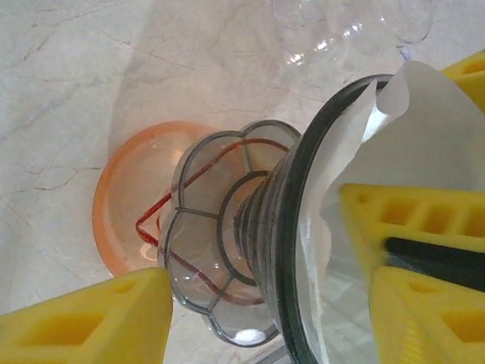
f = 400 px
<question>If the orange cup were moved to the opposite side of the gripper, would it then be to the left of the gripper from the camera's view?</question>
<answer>no</answer>
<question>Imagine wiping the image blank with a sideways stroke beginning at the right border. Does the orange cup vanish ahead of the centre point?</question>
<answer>no</answer>
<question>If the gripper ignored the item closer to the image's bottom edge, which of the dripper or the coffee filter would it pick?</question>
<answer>the coffee filter</answer>
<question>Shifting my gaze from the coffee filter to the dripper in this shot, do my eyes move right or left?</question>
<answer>left</answer>
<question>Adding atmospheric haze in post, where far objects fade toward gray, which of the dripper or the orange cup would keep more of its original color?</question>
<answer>the dripper</answer>
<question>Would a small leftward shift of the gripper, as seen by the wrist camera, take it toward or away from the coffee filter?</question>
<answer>away from</answer>
